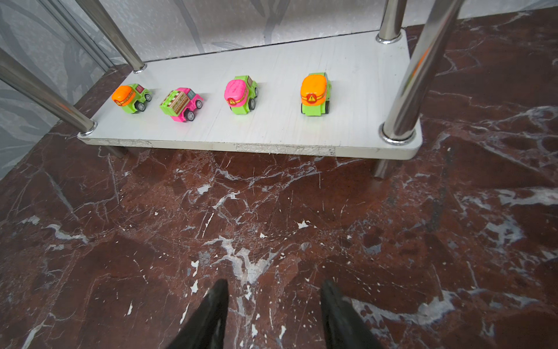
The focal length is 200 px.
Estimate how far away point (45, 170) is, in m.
0.43
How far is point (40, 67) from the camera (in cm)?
55.5
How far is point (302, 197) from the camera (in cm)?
25.1
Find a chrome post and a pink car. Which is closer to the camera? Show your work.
Chrome post: pixel (97, 12), depth ≈ 33.0 cm
Pink car: pixel (179, 106), depth ≈ 25.8 cm
Depths: 25.8 < 33.0
Closer: pink car
